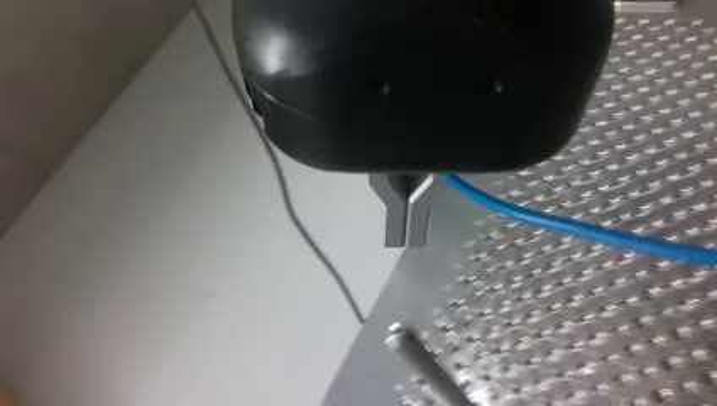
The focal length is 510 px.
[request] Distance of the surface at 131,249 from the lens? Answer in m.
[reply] 1.67
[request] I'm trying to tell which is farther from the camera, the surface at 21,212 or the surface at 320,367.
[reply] surface at 21,212
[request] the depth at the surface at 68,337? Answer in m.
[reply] 1.55
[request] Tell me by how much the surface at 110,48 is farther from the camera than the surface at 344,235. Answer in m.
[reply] 0.86
